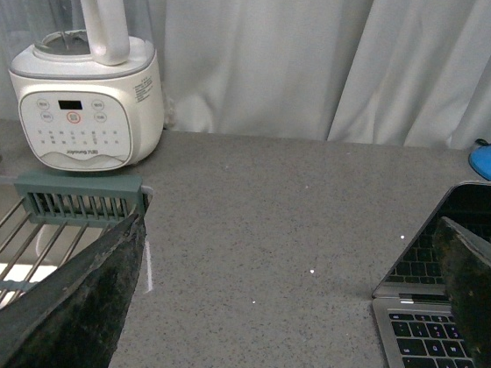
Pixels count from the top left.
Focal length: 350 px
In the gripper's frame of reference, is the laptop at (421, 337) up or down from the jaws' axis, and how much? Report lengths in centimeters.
down by 27.2 cm
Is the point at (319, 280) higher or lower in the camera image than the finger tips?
lower
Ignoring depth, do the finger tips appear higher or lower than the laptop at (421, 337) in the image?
higher
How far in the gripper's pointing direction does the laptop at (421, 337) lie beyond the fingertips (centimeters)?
about 14.2 cm
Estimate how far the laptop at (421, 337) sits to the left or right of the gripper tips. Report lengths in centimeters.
right by 16.4 cm
